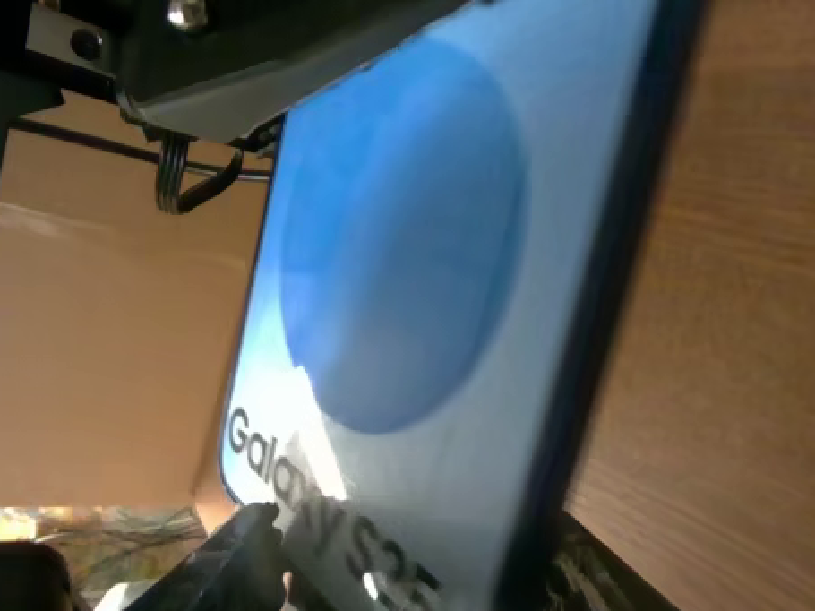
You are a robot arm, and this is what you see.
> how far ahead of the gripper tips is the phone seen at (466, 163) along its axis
Roughly 0.006 m.
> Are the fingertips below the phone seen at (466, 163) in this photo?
Yes.
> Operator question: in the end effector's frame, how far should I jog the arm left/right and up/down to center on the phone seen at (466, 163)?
Right 0.007 m; up 0.058 m.
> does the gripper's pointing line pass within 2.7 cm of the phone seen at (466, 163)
No.
